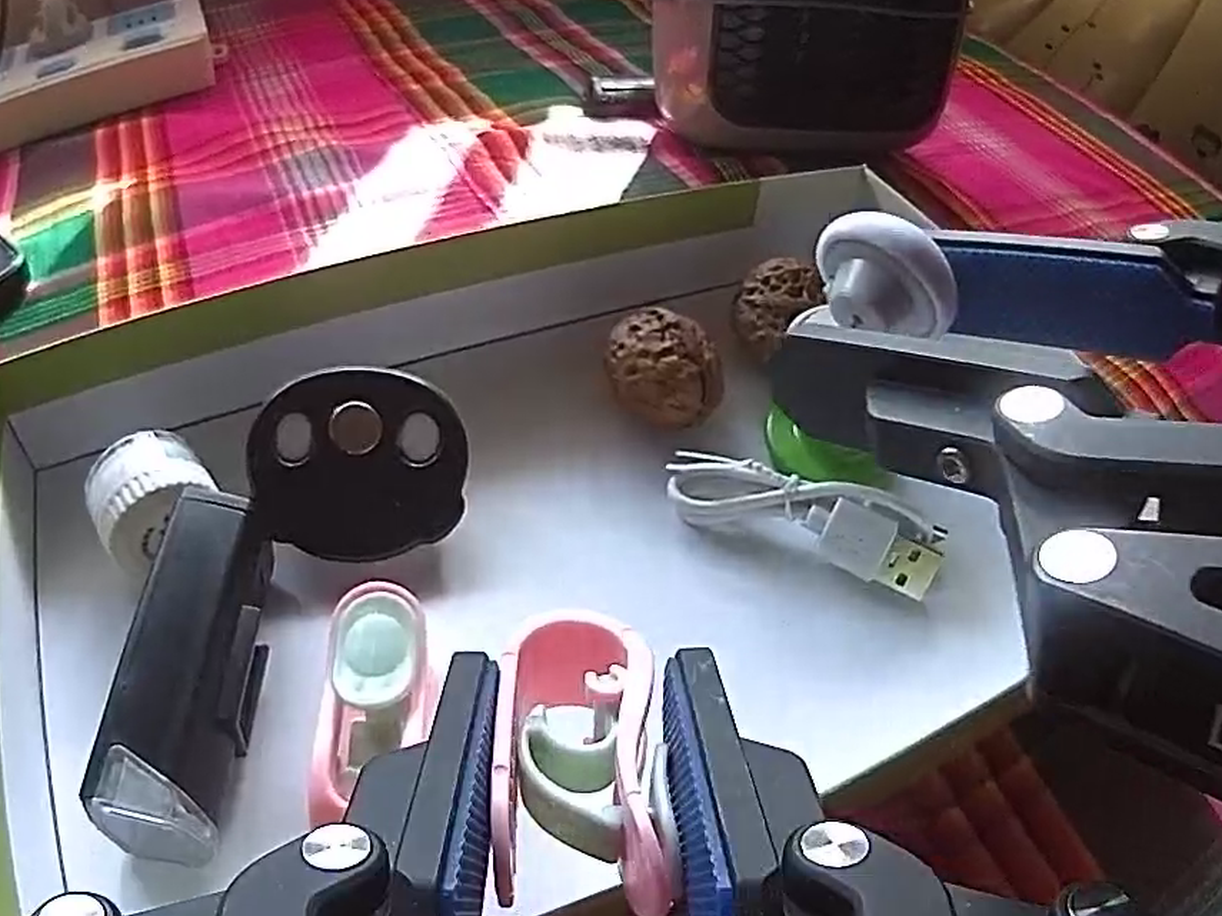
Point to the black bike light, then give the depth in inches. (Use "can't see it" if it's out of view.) x=180, y=655, 5 in
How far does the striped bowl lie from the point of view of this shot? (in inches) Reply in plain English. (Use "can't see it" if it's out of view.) can't see it
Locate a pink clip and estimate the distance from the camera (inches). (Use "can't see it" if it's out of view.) x=578, y=666, 5 in
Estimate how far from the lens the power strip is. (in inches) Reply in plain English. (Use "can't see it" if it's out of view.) 12 in or so.
